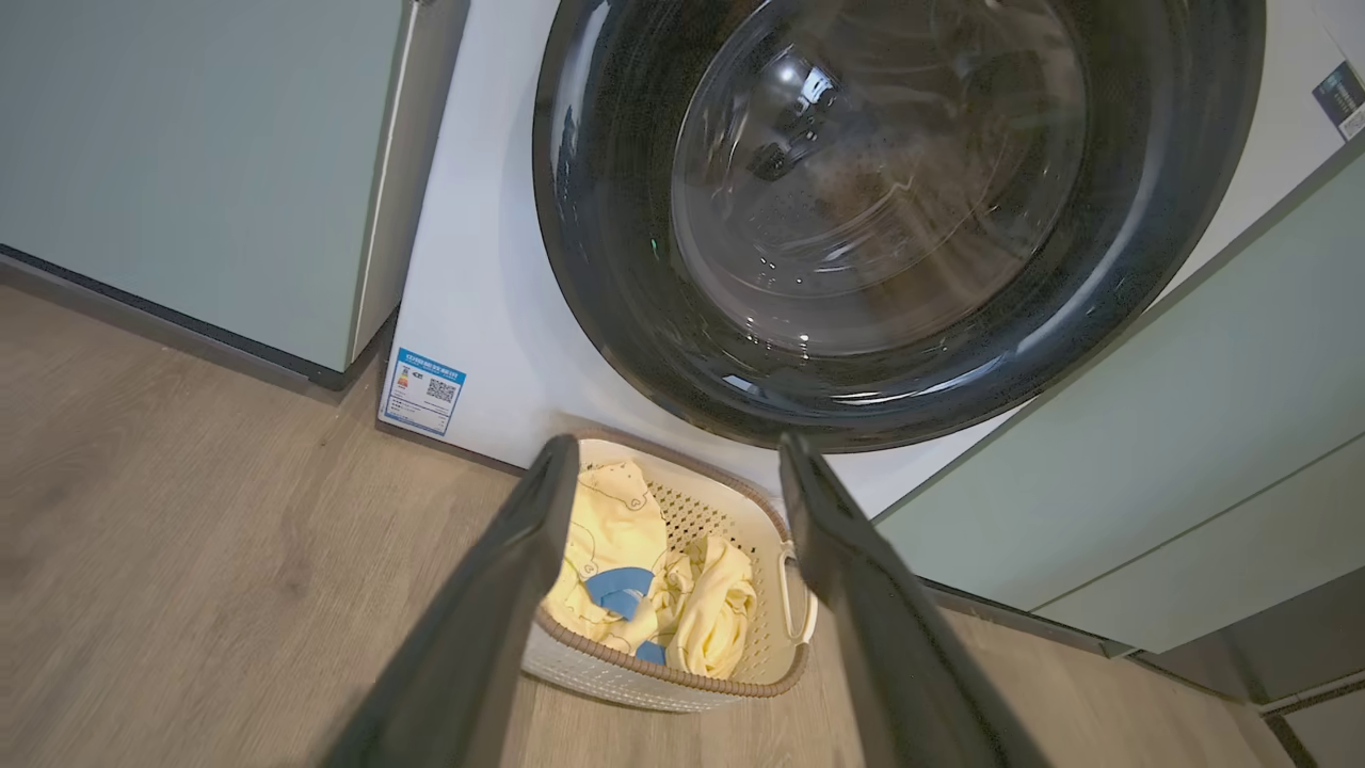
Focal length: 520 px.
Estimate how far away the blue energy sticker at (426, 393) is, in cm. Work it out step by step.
Real size ≈ 6.9 cm
Opposite edges: (392, 381), (455, 404)
Size in pixels = √((455 − 392)² + (404 − 381)²) = 67 px
Depth = focal length × real size / size in pixels = 520 × 6.9 / 67 = 53.6 cm
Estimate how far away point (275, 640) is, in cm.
44.0
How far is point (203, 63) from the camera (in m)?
0.35
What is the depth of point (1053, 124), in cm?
35.3
